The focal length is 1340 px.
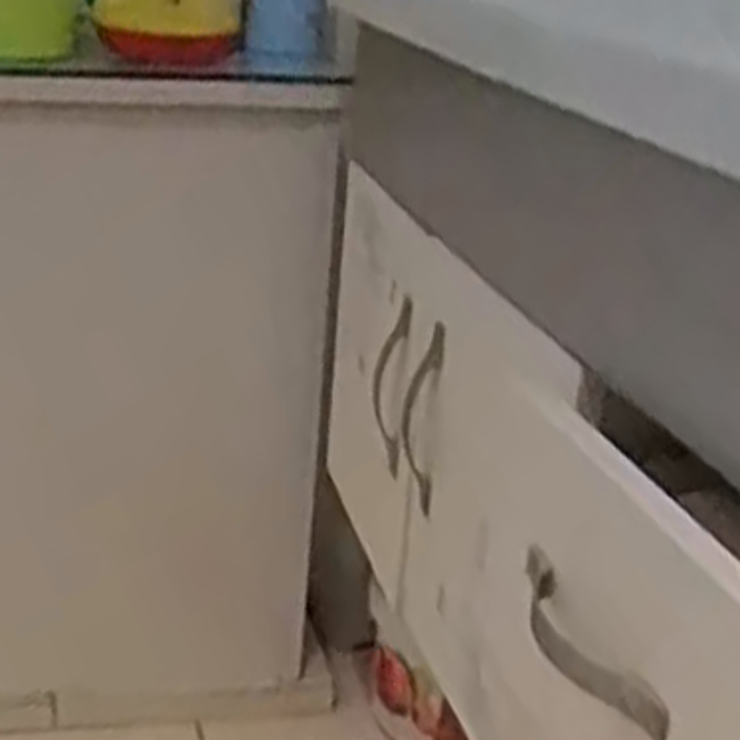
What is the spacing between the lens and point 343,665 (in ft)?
4.870

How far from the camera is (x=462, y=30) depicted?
1.151 metres

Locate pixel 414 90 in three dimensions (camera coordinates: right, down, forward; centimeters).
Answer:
(3.8, -24.1, 116.2)

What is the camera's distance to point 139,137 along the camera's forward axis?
1343 millimetres

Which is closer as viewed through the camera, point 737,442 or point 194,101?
point 737,442

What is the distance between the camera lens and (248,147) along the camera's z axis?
134.8 cm

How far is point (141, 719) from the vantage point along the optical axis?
4.769 ft

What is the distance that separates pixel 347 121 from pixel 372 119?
30 mm

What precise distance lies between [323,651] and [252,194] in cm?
51.6

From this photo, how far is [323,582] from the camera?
148.5 centimetres

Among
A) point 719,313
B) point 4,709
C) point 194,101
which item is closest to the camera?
point 719,313

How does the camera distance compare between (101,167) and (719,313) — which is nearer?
(719,313)

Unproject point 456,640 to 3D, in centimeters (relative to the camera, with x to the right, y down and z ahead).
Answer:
(5.9, 18.8, 93.1)

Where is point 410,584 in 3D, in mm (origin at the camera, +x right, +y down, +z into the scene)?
(30, 162, 1006)

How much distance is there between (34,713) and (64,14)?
740mm

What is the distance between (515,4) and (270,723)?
78.4 centimetres

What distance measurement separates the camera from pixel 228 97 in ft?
4.195

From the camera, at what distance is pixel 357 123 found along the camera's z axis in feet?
4.038

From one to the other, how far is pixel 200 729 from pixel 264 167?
0.606 m

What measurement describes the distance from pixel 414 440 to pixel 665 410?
0.605ft

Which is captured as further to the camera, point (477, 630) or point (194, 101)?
point (194, 101)

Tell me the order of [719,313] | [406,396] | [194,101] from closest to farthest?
[719,313] → [406,396] → [194,101]

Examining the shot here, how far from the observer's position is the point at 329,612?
1.485 m
